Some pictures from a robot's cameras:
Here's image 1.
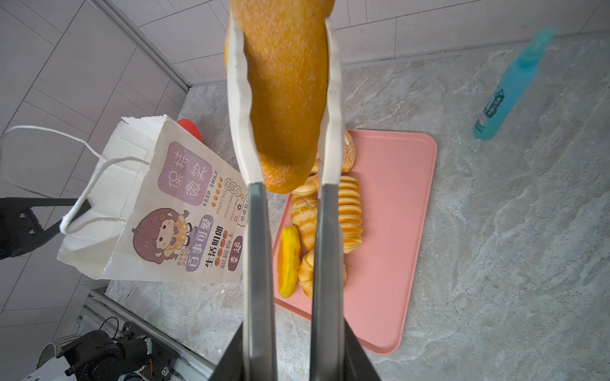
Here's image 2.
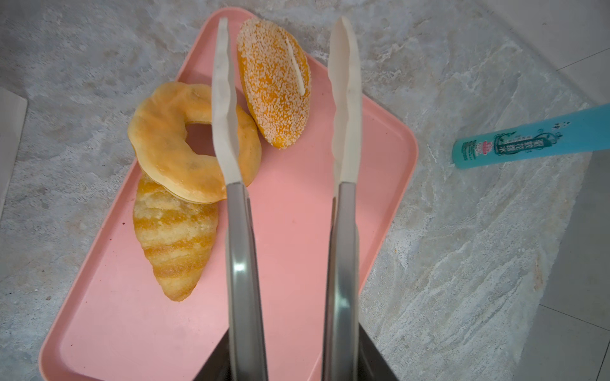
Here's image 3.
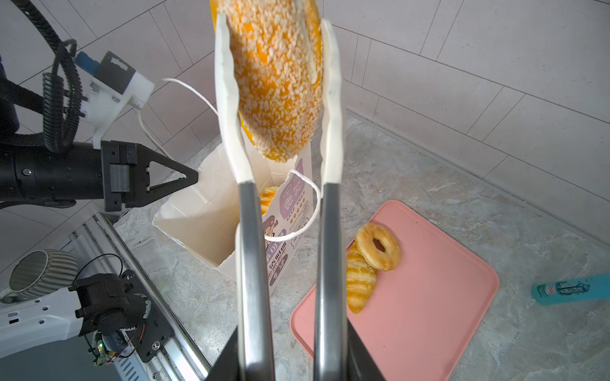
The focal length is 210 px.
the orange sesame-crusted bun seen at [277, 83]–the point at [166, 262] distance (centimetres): 56.6
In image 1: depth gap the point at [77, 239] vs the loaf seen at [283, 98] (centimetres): 22.3
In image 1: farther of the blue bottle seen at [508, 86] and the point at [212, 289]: point at [212, 289]
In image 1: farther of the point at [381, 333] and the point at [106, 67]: point at [106, 67]
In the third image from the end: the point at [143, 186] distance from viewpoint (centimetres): 28.4
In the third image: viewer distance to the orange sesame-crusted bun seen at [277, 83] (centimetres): 10.0
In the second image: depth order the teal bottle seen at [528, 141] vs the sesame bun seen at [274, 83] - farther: teal bottle
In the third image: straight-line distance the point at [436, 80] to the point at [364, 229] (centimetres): 36.1
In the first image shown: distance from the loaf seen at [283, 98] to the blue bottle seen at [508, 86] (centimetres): 37.3
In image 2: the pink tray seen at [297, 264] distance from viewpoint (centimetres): 24.7
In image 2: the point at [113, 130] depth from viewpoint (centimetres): 20.7
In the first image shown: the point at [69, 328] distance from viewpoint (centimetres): 64.1
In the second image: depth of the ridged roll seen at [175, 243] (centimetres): 18.1
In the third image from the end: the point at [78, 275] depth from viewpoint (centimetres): 64.4
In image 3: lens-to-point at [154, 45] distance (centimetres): 51.4
